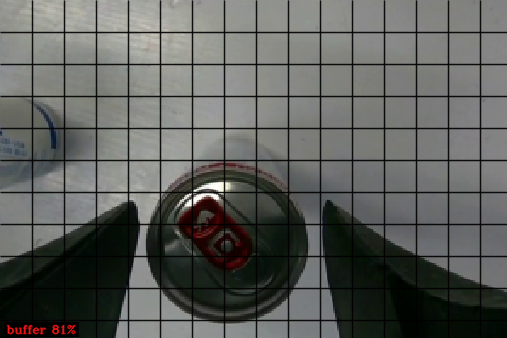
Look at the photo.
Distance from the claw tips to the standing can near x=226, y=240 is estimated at 0.7 inches.
